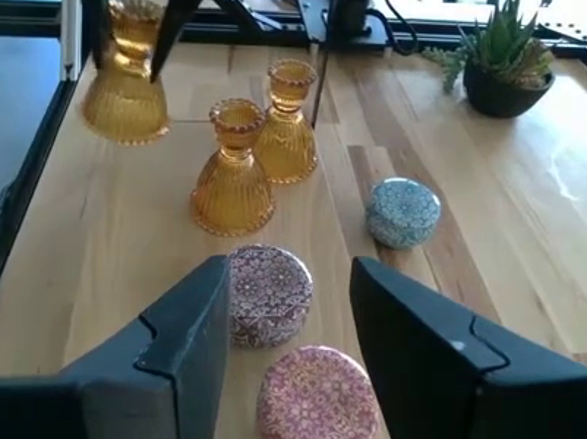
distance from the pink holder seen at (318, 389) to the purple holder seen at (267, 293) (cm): 6.3
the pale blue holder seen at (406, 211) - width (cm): 6.0
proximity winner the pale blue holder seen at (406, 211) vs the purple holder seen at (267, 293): purple holder
